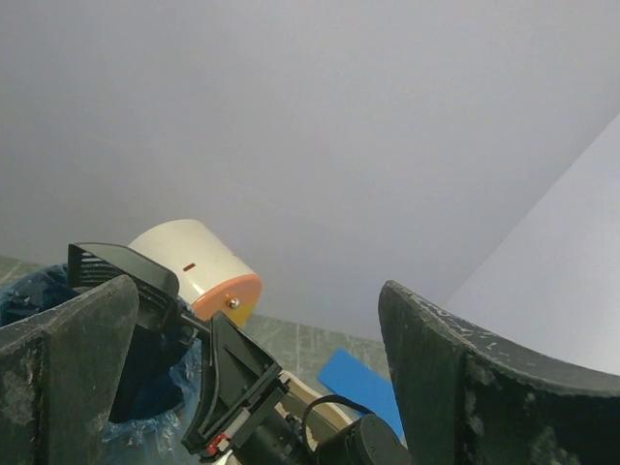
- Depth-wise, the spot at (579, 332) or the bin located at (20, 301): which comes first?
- The bin located at (20, 301), I think.
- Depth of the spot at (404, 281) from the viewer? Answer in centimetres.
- Maybe 112.3 centimetres.
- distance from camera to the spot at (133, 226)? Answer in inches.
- It's roughly 32.7 inches from the lens.
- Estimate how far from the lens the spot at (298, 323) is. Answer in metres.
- Depth: 1.111 metres.
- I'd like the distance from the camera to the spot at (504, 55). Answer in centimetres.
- Close to 83.0 centimetres.
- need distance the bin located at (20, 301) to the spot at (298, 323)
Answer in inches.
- Close to 29.9 inches.
